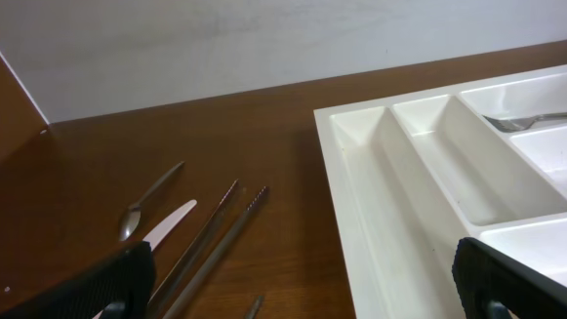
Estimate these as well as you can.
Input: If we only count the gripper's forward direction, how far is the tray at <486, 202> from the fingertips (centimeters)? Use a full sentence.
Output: Ignoring sideways offset, the tray at <486, 202> is ahead of the fingertips along the approach axis by 18.3 centimeters.
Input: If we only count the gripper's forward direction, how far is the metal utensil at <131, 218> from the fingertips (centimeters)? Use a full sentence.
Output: Ignoring sideways offset, the metal utensil at <131, 218> is ahead of the fingertips along the approach axis by 21.4 centimeters.
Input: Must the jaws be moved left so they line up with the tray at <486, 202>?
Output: no
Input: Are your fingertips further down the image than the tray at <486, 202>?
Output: Yes.
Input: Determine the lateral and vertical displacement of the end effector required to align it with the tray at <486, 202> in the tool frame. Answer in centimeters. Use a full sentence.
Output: The sideways and vertical offset from the gripper's axis to the tray at <486, 202> is 17.7 centimeters right and 11.6 centimeters down.
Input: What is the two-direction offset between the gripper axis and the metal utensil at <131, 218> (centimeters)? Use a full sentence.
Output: The sideways and vertical offset from the gripper's axis to the metal utensil at <131, 218> is 20.0 centimeters left and 16.1 centimeters down.
